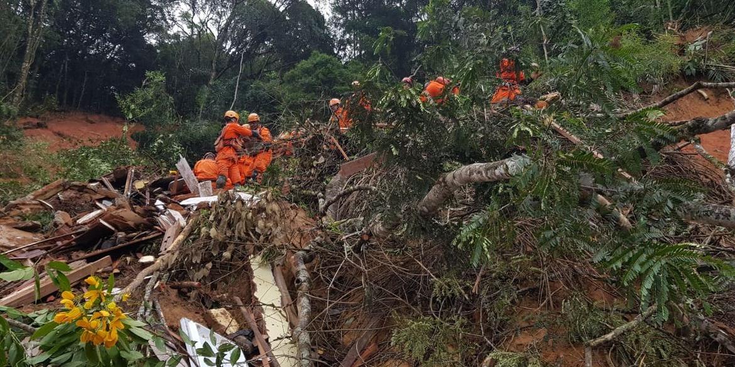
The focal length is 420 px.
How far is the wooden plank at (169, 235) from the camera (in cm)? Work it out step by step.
Opposite edges: (179, 222), (159, 250)
Actual size ~ 36.4 cm
Size in pixels = sqrt((179 - 159)**2 + (250 - 222)**2) = 34 px
Distance = focal length * actual size / size in pixels = 420 * 36.4 / 34 = 449.6 cm
